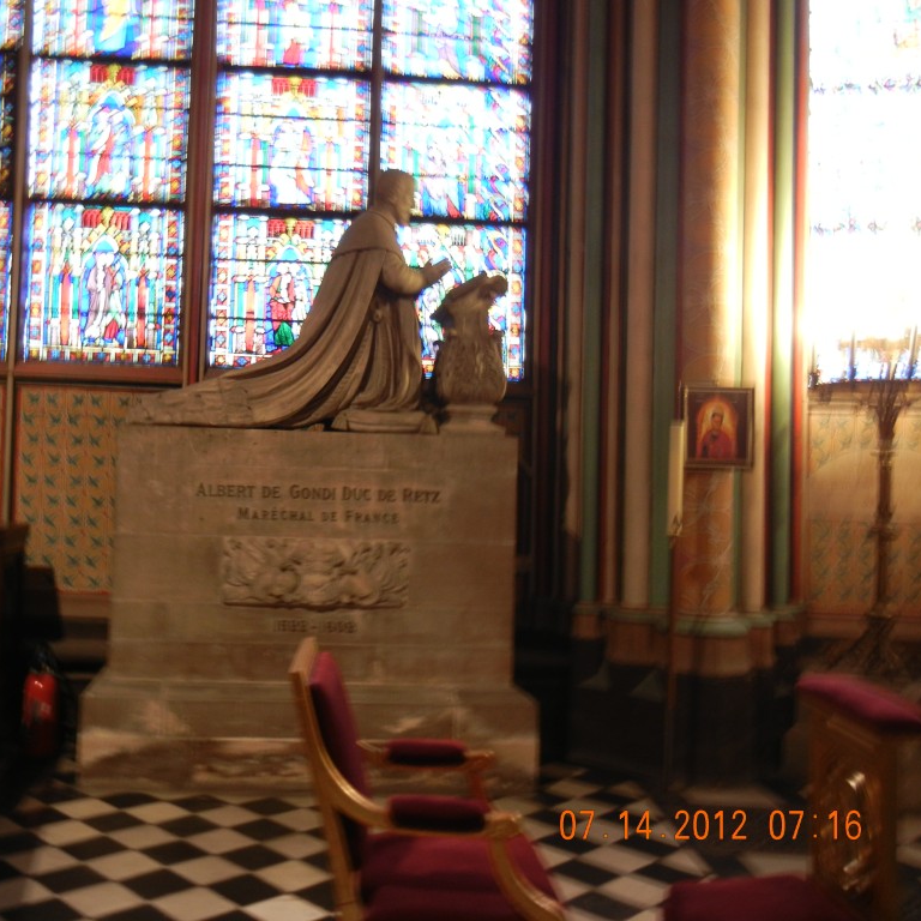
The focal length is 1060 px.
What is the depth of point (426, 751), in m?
3.066
